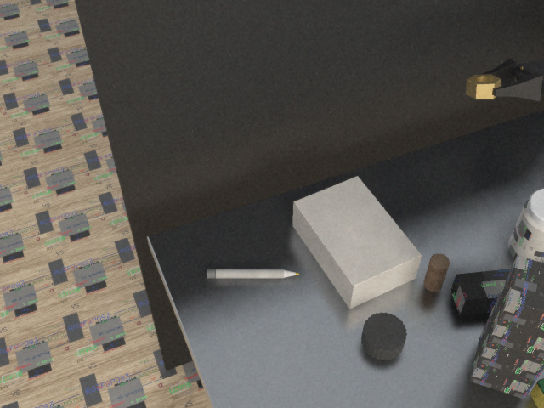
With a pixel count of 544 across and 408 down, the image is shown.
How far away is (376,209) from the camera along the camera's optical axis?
1074mm

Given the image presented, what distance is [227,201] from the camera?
1.312 m

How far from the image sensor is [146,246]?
131.3 cm

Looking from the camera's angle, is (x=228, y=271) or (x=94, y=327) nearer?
(x=228, y=271)

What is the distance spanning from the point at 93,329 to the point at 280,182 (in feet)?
2.330

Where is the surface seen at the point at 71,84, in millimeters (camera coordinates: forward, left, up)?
(2337, 658, 393)

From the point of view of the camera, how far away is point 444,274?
1.020 metres

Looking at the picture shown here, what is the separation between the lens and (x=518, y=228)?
1.050 metres

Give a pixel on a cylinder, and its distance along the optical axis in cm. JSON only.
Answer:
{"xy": [436, 272], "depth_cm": 101.4}

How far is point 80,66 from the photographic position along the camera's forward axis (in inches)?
94.32

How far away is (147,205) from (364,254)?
41.4cm

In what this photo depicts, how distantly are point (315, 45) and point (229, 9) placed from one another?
175mm

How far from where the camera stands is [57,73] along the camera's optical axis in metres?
2.373

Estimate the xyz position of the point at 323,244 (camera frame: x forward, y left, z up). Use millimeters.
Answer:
(1033, -75, -59)

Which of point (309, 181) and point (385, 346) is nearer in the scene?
point (385, 346)

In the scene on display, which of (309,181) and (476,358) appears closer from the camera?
(476,358)

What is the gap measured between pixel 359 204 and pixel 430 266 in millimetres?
143

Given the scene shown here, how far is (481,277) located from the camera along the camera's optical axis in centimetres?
101.8
